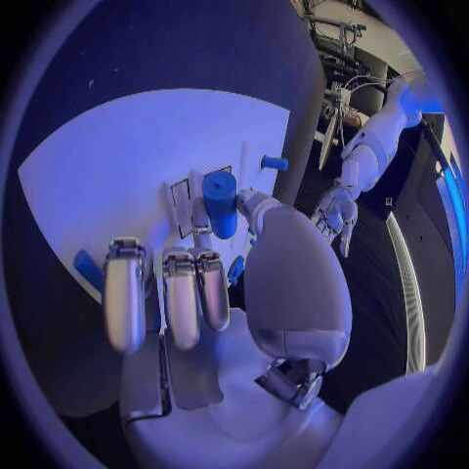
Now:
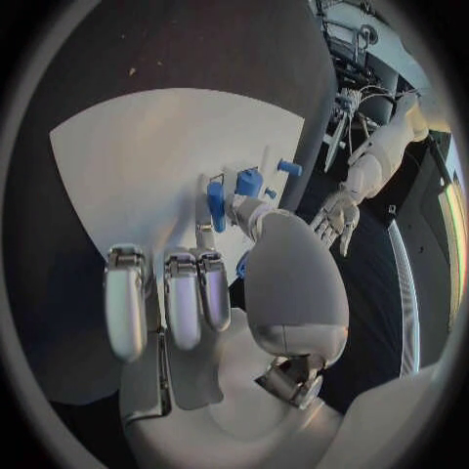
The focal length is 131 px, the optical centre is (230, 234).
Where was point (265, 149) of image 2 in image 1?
[244, 145]
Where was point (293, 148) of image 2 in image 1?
[280, 142]
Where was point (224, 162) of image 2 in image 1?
[191, 163]
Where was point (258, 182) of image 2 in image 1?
[231, 185]
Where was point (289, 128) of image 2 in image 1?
[273, 121]
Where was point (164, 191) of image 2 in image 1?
[123, 202]
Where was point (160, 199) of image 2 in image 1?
[120, 211]
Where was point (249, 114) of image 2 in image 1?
[219, 107]
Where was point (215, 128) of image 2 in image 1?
[175, 126]
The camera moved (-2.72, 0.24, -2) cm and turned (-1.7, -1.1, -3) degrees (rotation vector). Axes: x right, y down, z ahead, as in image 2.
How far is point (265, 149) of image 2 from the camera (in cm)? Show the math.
Match in image 1: (244, 145)
Lens distortion: too large to triangulate
Depth ≈ 18.9 cm
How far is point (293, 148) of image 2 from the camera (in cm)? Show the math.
Match in image 1: (280, 142)
Lens distortion: too large to triangulate
Depth ≈ 26.8 cm
